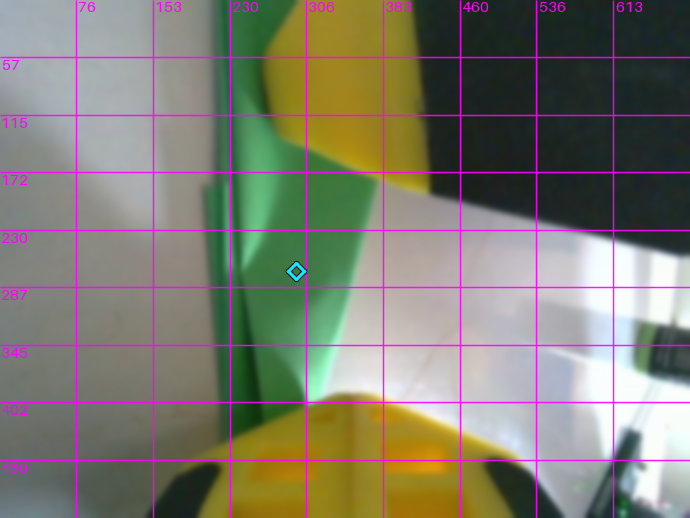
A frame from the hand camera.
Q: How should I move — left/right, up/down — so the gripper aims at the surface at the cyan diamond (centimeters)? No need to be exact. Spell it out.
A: left one centimetre / up three centimetres
